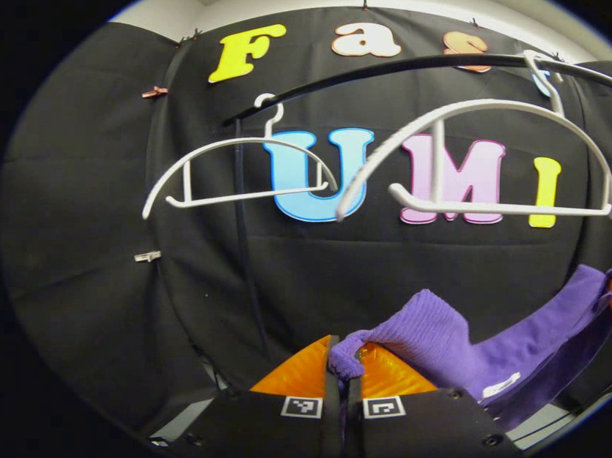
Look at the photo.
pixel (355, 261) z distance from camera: 724mm.
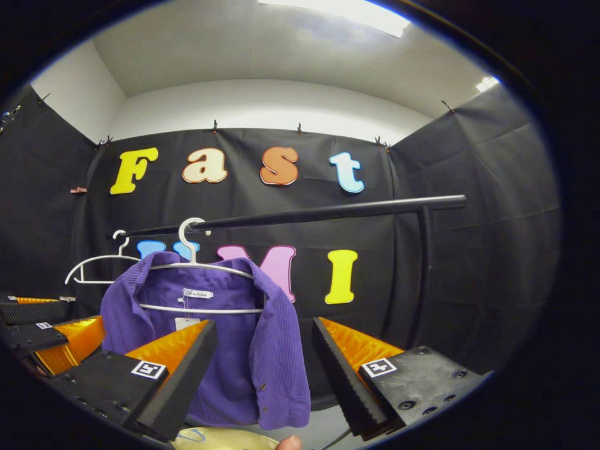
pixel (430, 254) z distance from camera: 179mm.
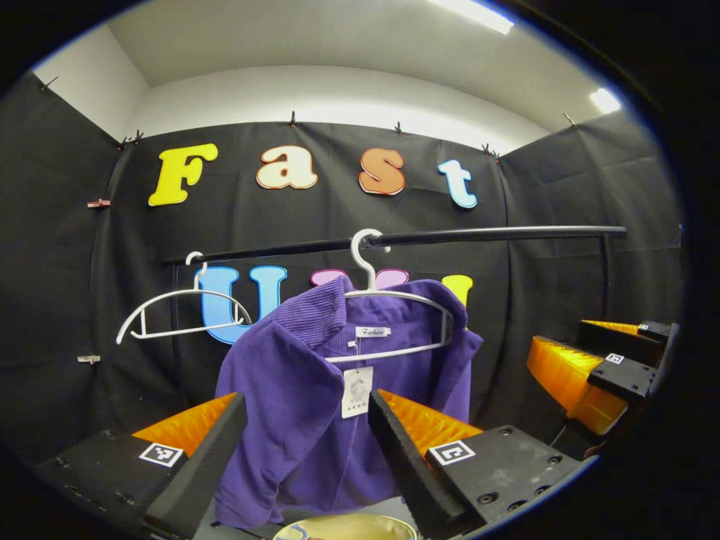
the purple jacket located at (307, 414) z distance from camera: 285mm.
